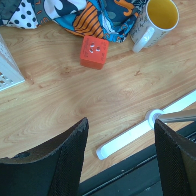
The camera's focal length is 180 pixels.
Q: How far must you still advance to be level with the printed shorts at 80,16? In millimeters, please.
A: ~346 mm.
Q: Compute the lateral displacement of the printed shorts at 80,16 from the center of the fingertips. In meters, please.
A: 0.104 m to the left.
